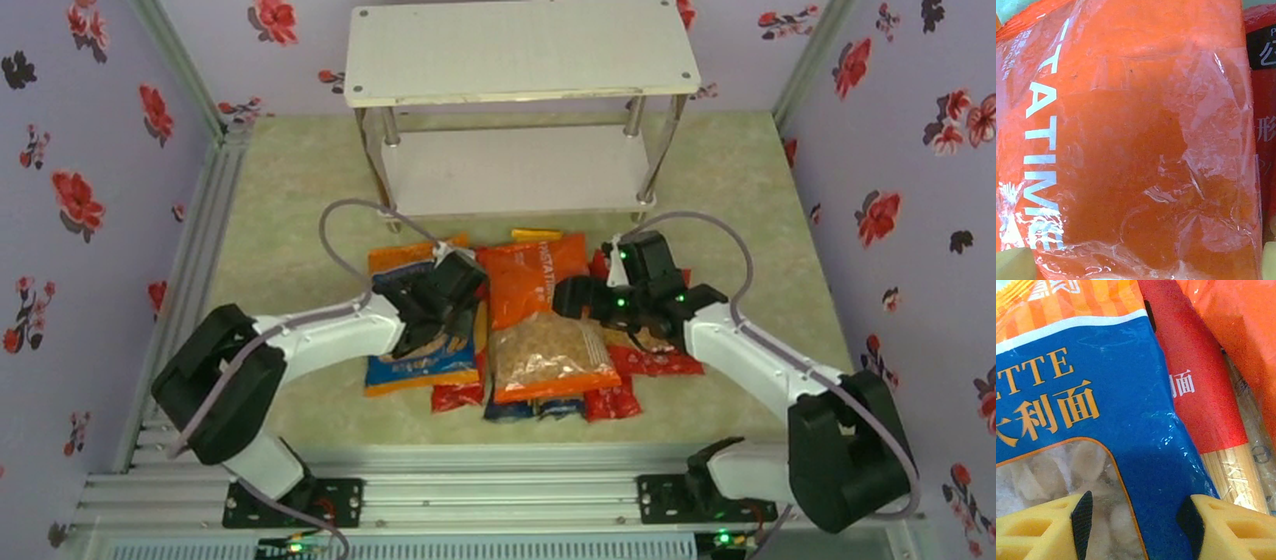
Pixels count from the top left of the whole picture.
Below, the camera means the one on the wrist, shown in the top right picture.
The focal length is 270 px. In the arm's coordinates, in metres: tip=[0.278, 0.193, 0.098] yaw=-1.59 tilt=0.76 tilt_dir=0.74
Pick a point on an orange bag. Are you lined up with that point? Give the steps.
Orange bag: pixel (1141, 145)
Going straight down, the gripper lands at: (1149, 256)
Offset right in the picture: about 0.001 m
Offset up in the picture: about 0.038 m
Picture right, in the arm's axes = (cos(yaw), sin(yaw)) = (cos(-1.59), sin(-1.59)) = (-0.019, -1.000)
Picture up, in the arm's axes = (-sin(yaw), cos(yaw)) = (1.000, -0.019)
Move = offset right * picture right + offset up * picture up = 0.001 * (-0.019, -1.000) + 0.038 * (1.000, -0.019) = (0.038, -0.002) m
Goal = tip + move = (0.278, 0.193) + (0.038, -0.002) = (0.316, 0.191) m
Length of the move = sqrt(0.038^2 + (-0.002)^2) = 0.038 m
Lined up (within 0.02 m)? 0.038 >= 0.02, so no
